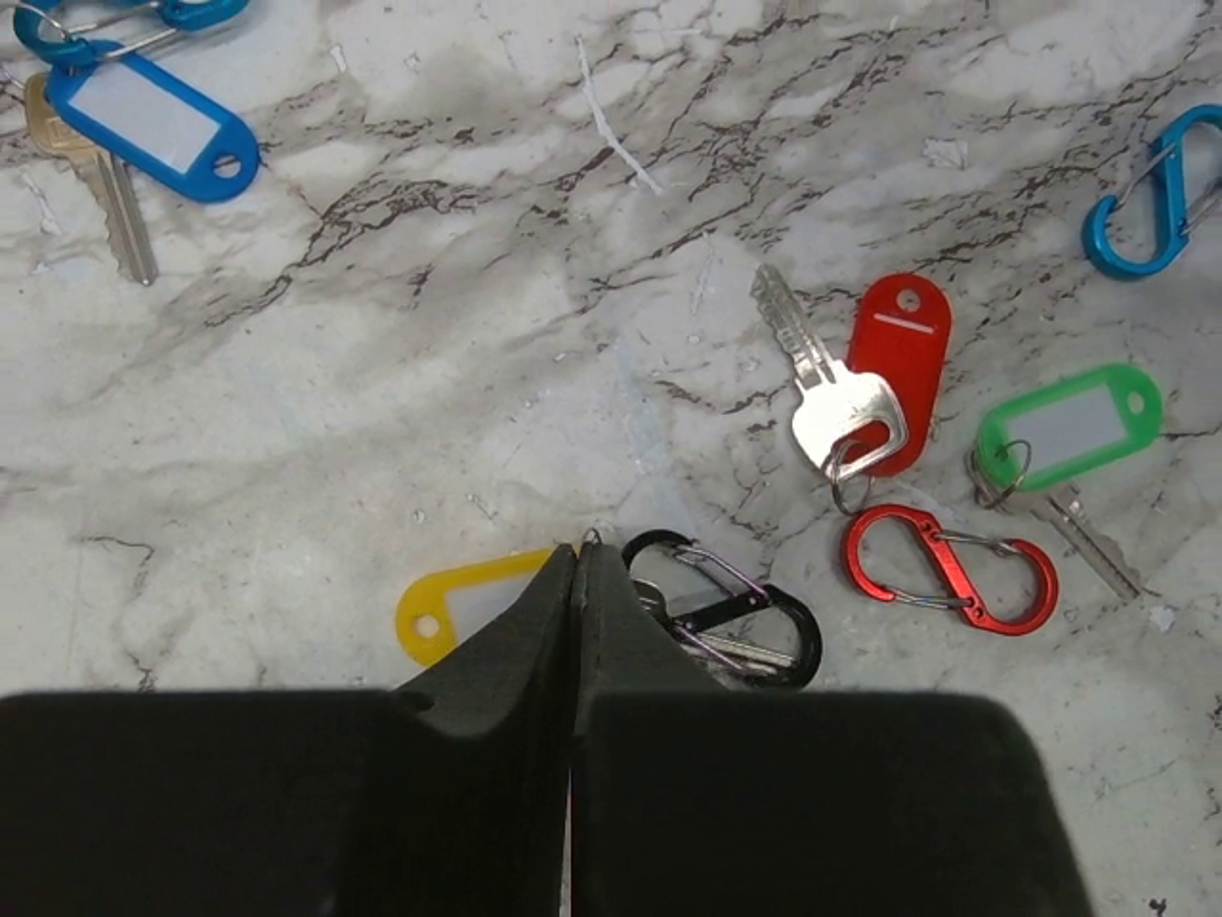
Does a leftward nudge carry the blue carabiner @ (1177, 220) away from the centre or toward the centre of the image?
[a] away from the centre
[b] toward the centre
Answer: b
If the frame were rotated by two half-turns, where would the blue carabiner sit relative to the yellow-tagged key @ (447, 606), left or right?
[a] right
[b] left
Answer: a
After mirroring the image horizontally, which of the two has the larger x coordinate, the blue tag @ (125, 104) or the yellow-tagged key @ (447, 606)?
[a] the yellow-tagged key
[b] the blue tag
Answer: b
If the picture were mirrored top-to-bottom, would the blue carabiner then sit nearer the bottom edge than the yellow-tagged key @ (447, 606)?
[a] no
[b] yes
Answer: b
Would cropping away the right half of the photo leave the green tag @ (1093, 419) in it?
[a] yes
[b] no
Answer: b
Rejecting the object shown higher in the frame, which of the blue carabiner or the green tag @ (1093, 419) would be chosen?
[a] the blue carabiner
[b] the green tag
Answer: b
